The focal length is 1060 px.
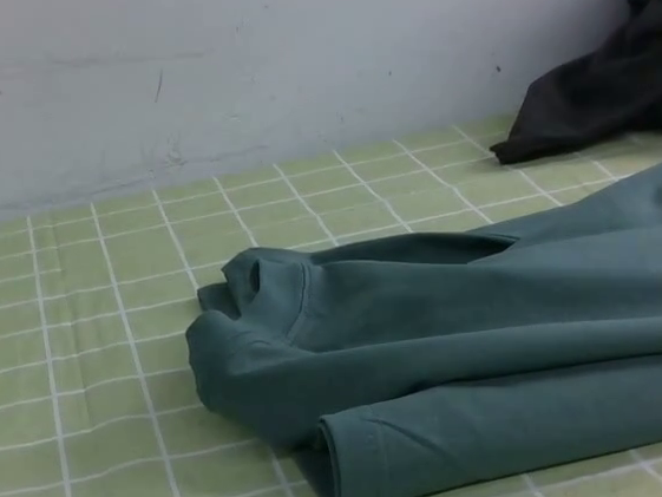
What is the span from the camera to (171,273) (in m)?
0.668

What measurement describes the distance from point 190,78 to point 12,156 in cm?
14.2

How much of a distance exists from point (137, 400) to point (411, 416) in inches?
6.38

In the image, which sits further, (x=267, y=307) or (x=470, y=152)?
(x=470, y=152)

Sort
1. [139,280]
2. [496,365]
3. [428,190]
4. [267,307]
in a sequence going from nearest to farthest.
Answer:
[496,365]
[267,307]
[139,280]
[428,190]

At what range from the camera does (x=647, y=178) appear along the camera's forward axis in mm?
653

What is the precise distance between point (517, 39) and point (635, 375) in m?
0.436

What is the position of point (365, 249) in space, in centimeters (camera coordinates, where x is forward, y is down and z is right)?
(63.1, 0.1, 2.0)

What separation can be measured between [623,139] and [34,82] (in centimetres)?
41.8

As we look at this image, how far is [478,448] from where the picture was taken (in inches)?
17.50

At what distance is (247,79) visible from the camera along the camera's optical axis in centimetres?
79.3

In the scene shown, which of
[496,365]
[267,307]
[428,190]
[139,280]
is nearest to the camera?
[496,365]

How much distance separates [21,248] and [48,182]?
2.87 inches

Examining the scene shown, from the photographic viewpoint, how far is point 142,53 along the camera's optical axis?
0.759 m

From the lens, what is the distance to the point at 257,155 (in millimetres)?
820

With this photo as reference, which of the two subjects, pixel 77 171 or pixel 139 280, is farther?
pixel 77 171

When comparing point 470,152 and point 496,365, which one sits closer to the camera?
point 496,365

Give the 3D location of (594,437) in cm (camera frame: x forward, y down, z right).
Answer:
(46.2, 8.0, 10.9)

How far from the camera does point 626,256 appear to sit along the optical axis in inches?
21.39

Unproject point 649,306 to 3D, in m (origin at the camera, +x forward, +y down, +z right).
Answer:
(0.511, 0.027, 0.144)

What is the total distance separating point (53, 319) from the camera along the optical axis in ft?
2.054

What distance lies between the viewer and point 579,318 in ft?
1.675

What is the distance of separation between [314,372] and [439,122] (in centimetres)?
43.0
